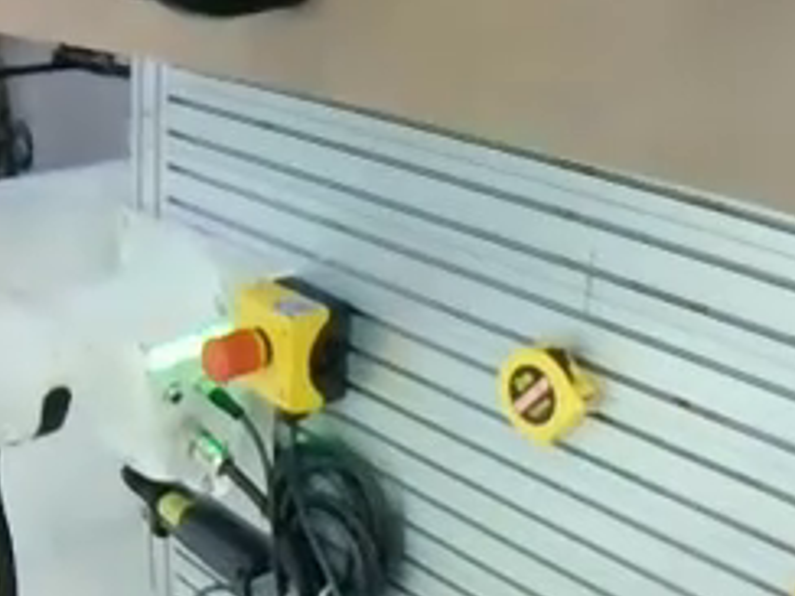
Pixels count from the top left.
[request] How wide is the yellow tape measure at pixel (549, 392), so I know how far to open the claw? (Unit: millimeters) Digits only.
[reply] 62
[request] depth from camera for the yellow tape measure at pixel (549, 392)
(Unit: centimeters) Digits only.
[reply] 73.7
